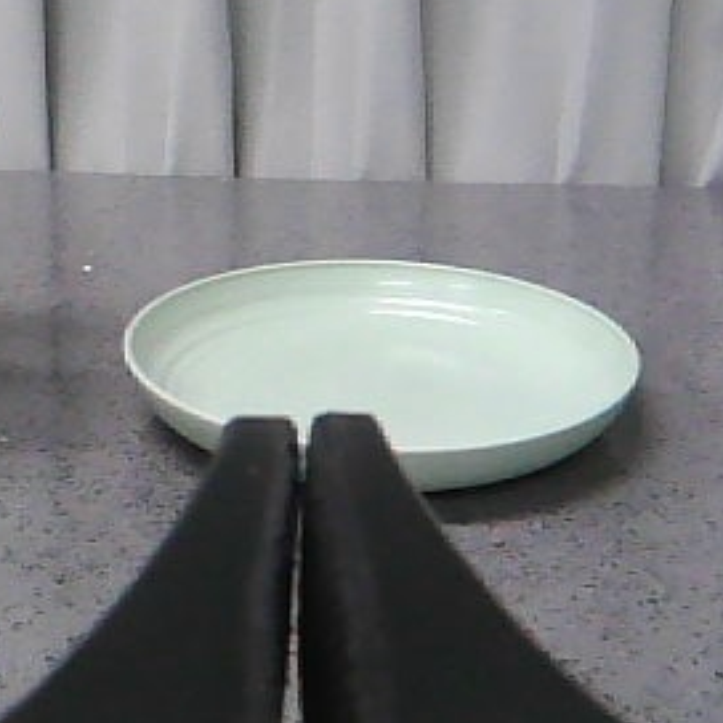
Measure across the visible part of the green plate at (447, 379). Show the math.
Physical size: about 19.2 cm
Opposite edges: (123, 333), (626, 405)
Size in the image = sqrt((626 - 123)^2 + (405 - 333)^2) = 508 px
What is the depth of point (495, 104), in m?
0.880
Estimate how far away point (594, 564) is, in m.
0.409
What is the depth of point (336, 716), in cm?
8.3
